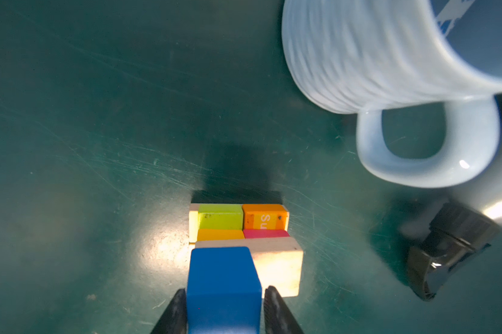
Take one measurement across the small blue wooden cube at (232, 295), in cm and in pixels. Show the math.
Physical size: about 3.0 cm
Edges: (186, 295), (261, 295)
Size in the image = 261 - 186 = 75 px
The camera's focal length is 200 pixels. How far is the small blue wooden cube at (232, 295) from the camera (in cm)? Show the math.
Depth = focal length * physical size / size in the image = 200 * 3.0 / 75 = 8.0 cm
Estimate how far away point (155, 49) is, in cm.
12.9
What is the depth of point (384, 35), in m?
0.066
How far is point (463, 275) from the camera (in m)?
0.200
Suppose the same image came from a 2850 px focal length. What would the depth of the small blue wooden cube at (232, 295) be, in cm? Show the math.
Depth = focal length * physical size / size in the image = 2850 * 3.0 / 75 = 114.0 cm
